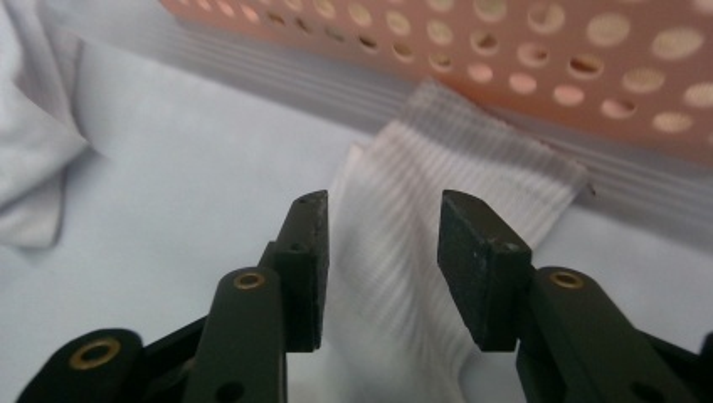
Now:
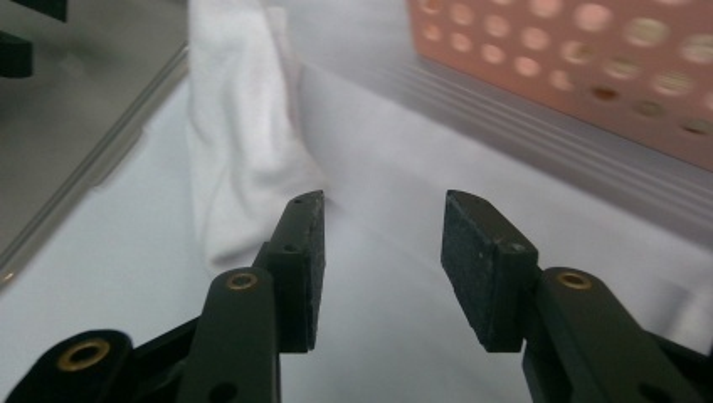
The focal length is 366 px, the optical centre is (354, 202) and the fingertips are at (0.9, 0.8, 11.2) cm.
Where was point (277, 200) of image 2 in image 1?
[23, 157]
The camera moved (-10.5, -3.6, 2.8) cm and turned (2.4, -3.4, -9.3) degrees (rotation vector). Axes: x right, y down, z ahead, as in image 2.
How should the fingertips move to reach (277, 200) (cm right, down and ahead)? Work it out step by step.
Same point in image 1: (23, 157)
Lens distortion: small
Corrected for the turn = (23, 157) rotated by (-2.4, 3.4, 9.3) degrees = (72, 126)
Disparity in x = 72 - 277 = -205 px
Pixels from centre = 72 - 354 = -282 px
Depth = (focal length * move right - pixels from centre * move ahead) / disparity = (366 * (-10.5) - (-282) * 2.8) / (-205) = (-3843 - (-789.6)) / (-205) = -3053.4 / (-205) = 14.9 cm
Right of the camera = (x - centre x) * depth / focal length = (277 - 354) * 14.9 / 366 = -3.1 cm
Down from the camera = (y - centre y) * depth / focal length = (200 - 202) * 14.9 / 366 = -0.1 cm
Offset = (right, down, depth) - fingertips = (-3.1, -0.1, 14.9) - (0.9, 0.8, 11.2) = (-4.0, -0.9, 3.7) cm
If I closed now, would that point be between the fingertips? no
